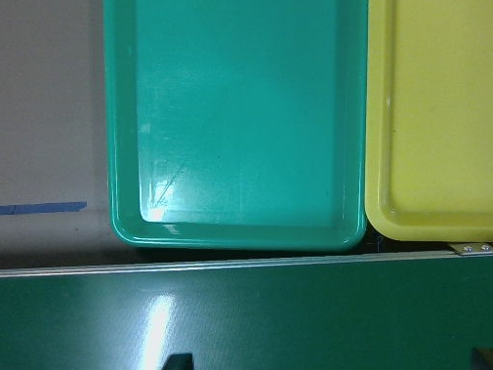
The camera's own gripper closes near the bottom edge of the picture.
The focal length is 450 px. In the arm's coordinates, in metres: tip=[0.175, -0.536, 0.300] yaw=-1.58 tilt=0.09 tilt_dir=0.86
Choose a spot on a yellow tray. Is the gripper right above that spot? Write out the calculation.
Yellow tray: at (487, 60)
Spot straight below the gripper: (329, 241)
Offset right in the picture ~ 0.154 m
Offset up in the picture ~ 0.170 m
Picture right, in the arm's axes = (cos(yaw), sin(yaw)) = (cos(-1.58), sin(-1.58)) = (-0.009, -1.000)
Picture up, in the arm's axes = (-sin(yaw), cos(yaw)) = (1.000, -0.009)
Move = offset right * picture right + offset up * picture up = 0.154 * (-0.009, -1.000) + 0.170 * (1.000, -0.009) = (0.169, -0.156) m
Goal = tip + move = (0.175, -0.536) + (0.169, -0.156) = (0.344, -0.692) m
Distance to move = sqrt(0.169**2 + (-0.156)**2) = 0.230 m
Lined up (within 0.02 m)? 0.230 >= 0.02, so no
